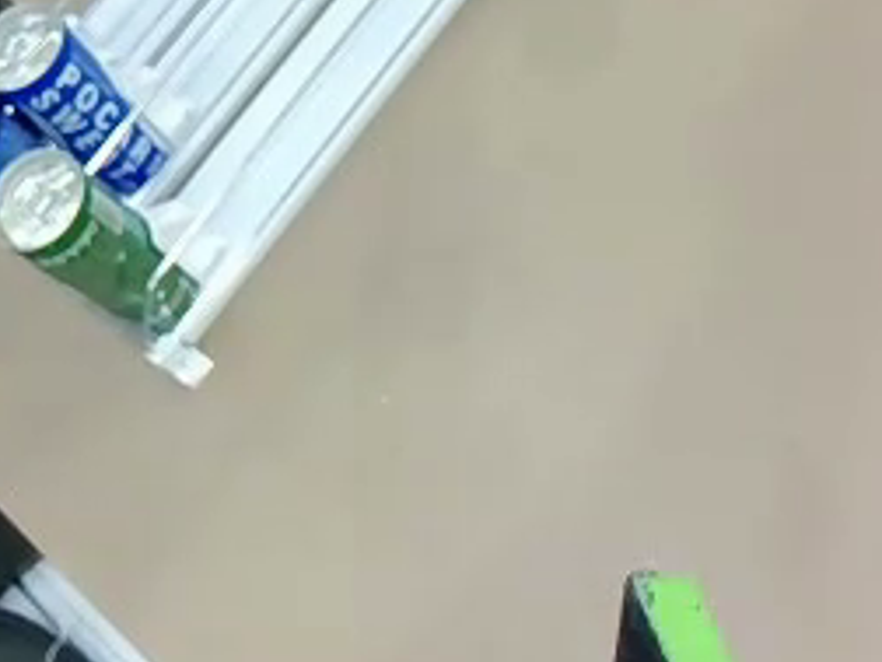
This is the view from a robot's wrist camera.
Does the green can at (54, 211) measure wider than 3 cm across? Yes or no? yes
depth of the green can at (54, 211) 584 mm
